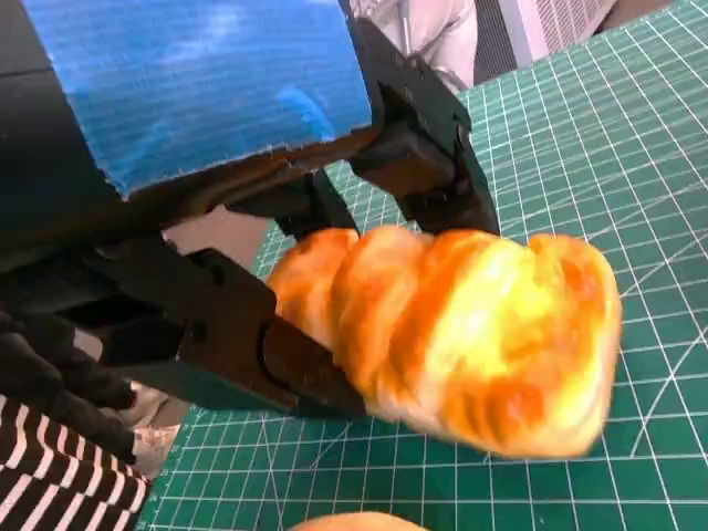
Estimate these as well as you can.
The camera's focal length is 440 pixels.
What's the depth of the surface at (633, 299) in this frame, in inches?
5.2 in
For this image, is the surface at (677, 117) less than 3 in away from the camera? Yes or no?
no
How far is the surface at (393, 448) located from the surface at (677, 117), in inches?
6.7 in
Would the surface at (647, 493) be farther from the viewpoint than the surface at (566, 222)? Yes or no?
no
